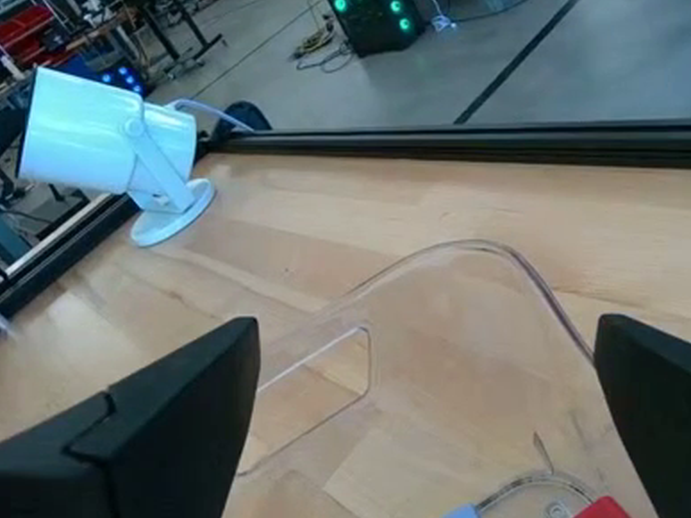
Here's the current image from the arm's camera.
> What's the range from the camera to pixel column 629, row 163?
32.2 cm from the camera.
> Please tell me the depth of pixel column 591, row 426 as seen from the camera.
The depth is 22.3 cm.
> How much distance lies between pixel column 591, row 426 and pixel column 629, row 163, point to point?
Roughly 16.9 cm in a straight line.
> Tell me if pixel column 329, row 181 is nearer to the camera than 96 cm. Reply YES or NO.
YES
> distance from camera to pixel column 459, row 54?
That's 298.3 cm.
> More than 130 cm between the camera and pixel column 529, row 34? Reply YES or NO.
YES
